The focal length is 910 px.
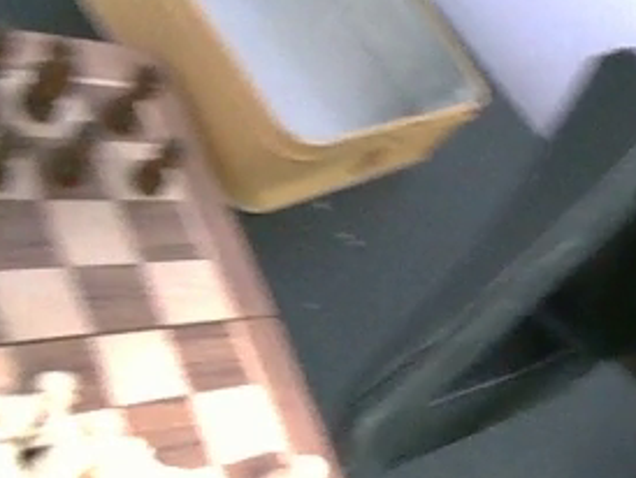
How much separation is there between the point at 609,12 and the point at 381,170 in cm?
26.2

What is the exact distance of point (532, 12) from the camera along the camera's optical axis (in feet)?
2.32

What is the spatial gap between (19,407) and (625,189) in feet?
0.75

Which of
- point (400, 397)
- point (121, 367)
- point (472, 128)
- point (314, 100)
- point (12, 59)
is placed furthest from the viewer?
point (472, 128)

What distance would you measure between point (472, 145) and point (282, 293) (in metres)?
0.23

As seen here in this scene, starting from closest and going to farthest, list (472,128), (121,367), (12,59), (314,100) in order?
(121,367) → (12,59) → (314,100) → (472,128)

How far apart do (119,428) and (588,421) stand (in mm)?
312

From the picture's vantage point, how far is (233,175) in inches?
17.52

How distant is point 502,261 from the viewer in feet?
0.43

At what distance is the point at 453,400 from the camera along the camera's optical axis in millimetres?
142

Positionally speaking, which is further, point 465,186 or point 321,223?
point 465,186

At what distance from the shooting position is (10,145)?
349 mm

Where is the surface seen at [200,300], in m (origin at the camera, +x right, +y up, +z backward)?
(-0.047, -0.026, -0.383)

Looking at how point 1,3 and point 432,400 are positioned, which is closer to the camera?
point 432,400

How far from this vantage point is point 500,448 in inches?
18.61

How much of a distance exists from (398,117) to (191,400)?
0.28m

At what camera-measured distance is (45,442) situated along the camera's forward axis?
12.11 inches

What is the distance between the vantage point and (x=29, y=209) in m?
0.36

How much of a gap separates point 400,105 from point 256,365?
0.26 m

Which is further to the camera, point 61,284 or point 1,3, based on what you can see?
point 1,3

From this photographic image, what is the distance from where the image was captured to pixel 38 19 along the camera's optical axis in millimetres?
454

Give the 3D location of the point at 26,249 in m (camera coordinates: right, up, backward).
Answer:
(-0.104, -0.005, -0.351)

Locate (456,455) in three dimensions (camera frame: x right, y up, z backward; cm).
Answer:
(7.0, -11.0, -45.1)
